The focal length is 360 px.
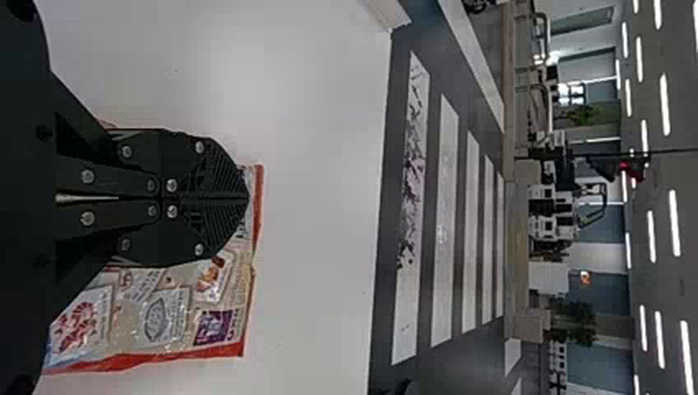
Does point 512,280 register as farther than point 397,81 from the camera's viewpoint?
Yes

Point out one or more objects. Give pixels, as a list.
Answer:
- bag [155, 316]

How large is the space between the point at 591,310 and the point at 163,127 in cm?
1531.2

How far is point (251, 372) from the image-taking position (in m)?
0.362

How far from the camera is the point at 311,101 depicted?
461 mm

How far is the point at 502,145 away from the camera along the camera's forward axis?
238.98 inches

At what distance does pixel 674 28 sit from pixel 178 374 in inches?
365.77

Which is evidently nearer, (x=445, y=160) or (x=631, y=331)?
(x=445, y=160)

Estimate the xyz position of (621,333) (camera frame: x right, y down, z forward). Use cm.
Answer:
(895.8, 461.9, 1189.6)

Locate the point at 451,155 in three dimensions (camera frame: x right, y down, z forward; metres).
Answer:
(0.966, -0.402, 3.552)

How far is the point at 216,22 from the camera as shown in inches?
13.41

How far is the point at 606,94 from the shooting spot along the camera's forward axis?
42.149 ft

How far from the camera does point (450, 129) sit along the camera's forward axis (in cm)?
353.9

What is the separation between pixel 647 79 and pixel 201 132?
11.176m

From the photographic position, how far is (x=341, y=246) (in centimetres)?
50.6

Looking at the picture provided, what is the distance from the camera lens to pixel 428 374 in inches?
112.99

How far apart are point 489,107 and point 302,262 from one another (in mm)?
5392

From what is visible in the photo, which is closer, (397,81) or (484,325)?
(397,81)
